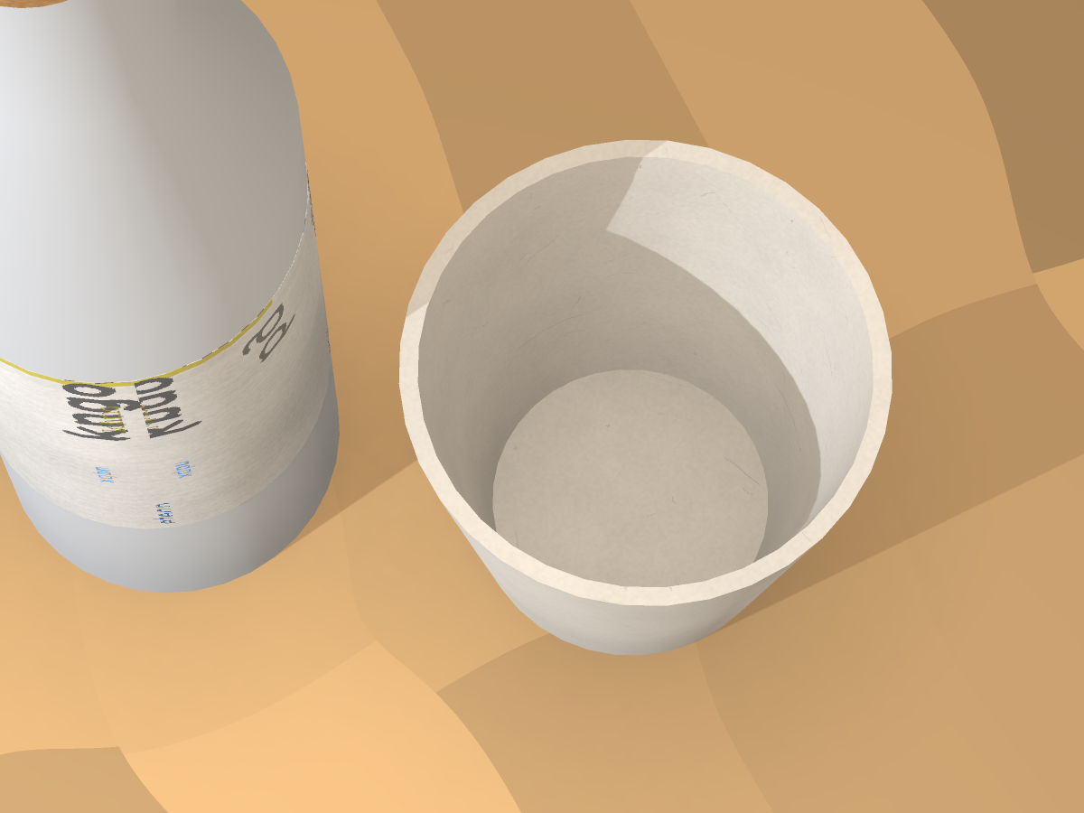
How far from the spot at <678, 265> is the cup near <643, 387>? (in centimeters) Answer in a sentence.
The straight-line distance between the cup near <643, 387> and the spot at <678, 265> is 4.0 cm.
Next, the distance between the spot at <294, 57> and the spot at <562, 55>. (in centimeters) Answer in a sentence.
Measured in 3D, the distance from the spot at <294, 57> to the spot at <562, 55> is 5.0 cm.
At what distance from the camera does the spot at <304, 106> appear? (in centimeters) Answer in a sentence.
The spot at <304, 106> lies at roughly 68.0 cm from the camera.
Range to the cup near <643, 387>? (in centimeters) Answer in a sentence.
From where the picture was taken, the cup near <643, 387> is about 65.9 cm away.
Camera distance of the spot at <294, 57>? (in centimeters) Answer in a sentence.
In camera coordinates, the spot at <294, 57> has a depth of 68.3 cm.
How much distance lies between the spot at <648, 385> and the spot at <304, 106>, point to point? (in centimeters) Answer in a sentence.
The spot at <648, 385> and the spot at <304, 106> are 8.4 cm apart.
